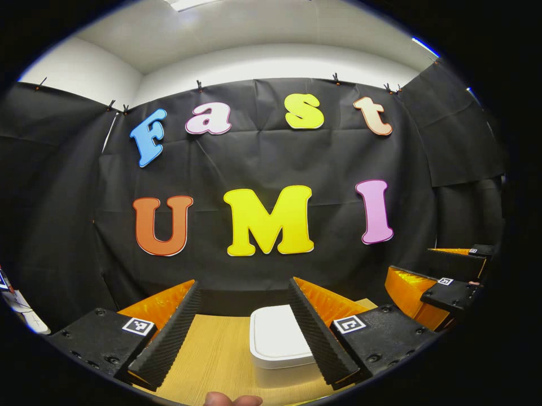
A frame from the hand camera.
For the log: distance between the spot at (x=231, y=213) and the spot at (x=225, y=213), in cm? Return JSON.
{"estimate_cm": 2.3}
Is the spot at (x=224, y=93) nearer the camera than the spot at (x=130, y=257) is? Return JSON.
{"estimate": false}
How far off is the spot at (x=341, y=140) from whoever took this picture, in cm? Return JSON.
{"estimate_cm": 74.8}
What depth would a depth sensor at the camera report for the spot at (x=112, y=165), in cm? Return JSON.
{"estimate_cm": 61.9}
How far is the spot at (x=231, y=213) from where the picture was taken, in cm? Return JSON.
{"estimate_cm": 69.4}
